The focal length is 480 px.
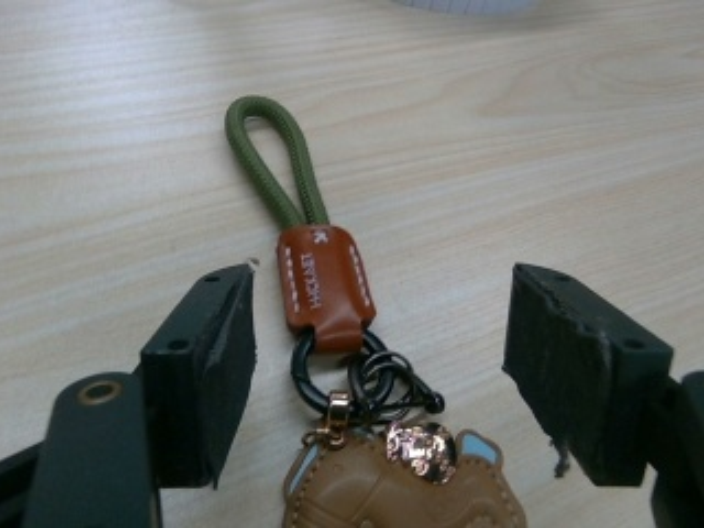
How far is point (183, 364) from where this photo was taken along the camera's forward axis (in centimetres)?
6.6

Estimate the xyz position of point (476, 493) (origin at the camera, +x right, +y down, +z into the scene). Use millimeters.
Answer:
(29, 54, 112)

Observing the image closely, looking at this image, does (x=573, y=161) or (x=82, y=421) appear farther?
(x=573, y=161)

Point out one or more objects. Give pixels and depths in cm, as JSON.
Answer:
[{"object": "tan leather charm", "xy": [401, 489], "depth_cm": 10.9}]

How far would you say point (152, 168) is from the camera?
0.528 ft

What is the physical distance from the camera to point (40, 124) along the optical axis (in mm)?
164

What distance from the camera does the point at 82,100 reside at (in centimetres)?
17.4

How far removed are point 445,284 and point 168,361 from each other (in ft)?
0.340

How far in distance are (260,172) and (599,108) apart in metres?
0.169

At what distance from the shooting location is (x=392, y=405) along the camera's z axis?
11.9 centimetres

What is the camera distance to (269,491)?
0.111m

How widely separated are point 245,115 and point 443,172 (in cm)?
7.7

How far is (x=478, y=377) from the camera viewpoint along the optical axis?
0.448ft

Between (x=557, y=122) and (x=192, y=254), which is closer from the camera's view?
(x=192, y=254)

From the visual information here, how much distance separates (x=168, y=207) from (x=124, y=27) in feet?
0.348

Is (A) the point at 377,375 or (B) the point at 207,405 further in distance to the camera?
(A) the point at 377,375

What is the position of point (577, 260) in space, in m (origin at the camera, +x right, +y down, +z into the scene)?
(0.080, -0.001, 0.169)

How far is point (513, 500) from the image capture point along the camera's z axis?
114 mm
